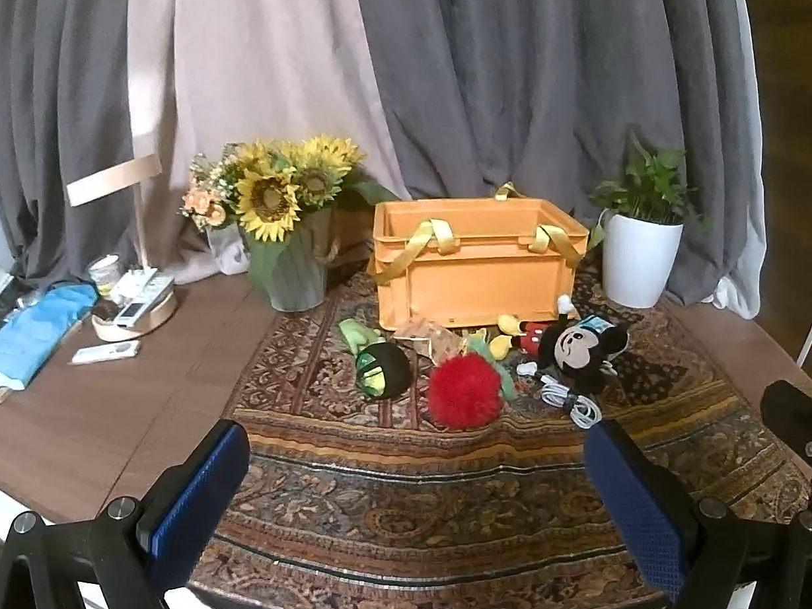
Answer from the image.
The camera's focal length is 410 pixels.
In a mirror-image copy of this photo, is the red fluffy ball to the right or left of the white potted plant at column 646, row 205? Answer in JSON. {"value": "right"}
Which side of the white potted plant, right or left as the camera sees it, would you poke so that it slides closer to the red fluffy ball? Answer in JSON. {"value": "right"}
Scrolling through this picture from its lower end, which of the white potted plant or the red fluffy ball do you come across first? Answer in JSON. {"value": "the red fluffy ball"}
